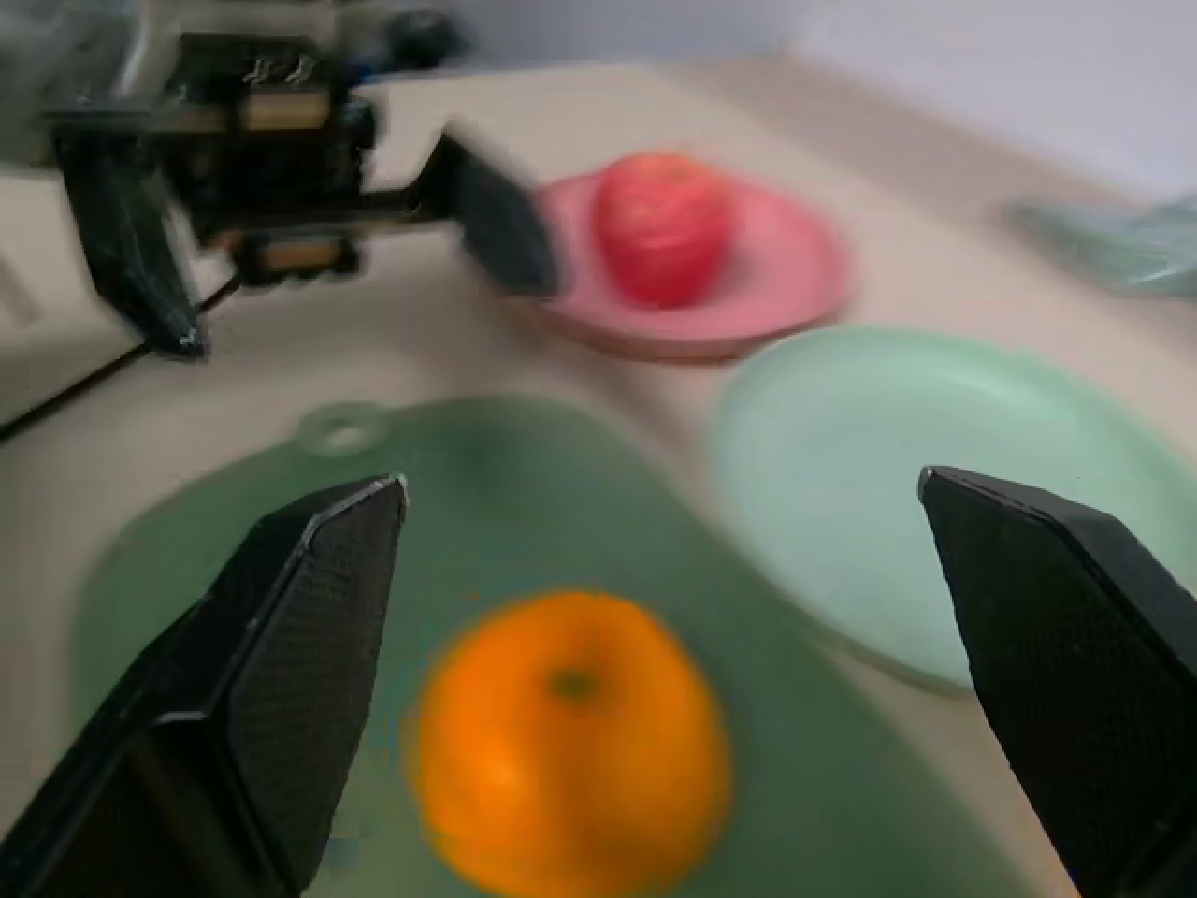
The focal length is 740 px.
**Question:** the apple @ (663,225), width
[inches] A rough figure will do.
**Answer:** 3 in

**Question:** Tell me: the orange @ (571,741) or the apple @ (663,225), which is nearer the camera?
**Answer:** The orange

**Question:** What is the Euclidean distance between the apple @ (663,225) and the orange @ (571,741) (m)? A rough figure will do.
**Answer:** 0.27 m

